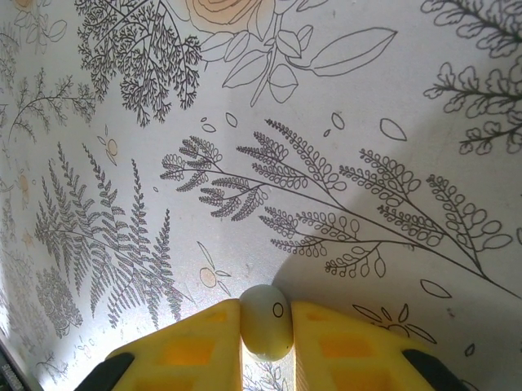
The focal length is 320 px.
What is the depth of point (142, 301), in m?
0.149
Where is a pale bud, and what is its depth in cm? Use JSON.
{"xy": [265, 313], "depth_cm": 8.8}
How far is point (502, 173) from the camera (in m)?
0.060
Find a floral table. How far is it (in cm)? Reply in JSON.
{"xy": [342, 147], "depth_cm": 7.8}
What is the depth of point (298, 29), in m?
0.080
